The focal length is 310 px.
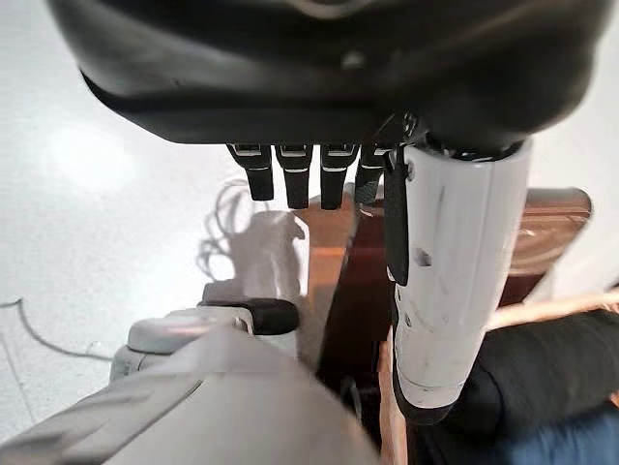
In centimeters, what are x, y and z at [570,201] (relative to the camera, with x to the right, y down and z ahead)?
(28.4, -2.8, 35.4)

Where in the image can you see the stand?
[349,292]

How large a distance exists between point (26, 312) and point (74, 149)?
0.277 meters

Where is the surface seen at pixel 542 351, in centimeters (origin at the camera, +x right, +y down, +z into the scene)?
(17.4, 9.6, 24.4)

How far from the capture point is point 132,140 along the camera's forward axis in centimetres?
56.5

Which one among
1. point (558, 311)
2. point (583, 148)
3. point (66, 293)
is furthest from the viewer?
point (583, 148)

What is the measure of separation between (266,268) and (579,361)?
0.455 metres

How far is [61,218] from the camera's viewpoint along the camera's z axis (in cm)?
52.5

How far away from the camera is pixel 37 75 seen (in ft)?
1.793

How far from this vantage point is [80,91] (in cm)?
55.9

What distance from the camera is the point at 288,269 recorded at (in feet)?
1.957

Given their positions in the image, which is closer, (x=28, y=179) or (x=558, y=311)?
(x=558, y=311)

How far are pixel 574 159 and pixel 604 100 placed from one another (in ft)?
0.703

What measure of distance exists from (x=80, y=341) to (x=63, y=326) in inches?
1.42

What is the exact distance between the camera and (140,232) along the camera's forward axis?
54.8 cm

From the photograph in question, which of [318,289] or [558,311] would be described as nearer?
[558,311]

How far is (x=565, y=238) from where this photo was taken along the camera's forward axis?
1.236 ft

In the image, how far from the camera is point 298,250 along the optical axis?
0.606m
